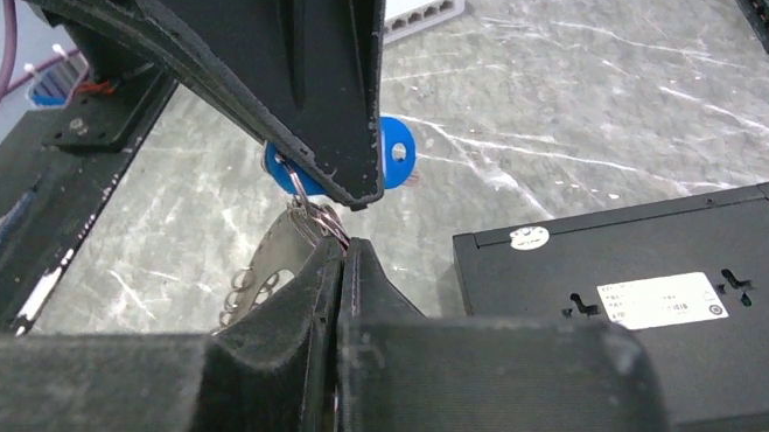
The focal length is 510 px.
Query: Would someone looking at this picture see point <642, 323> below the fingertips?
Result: Yes
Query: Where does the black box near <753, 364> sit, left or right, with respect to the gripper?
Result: Right
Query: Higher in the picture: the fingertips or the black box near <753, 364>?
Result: The fingertips
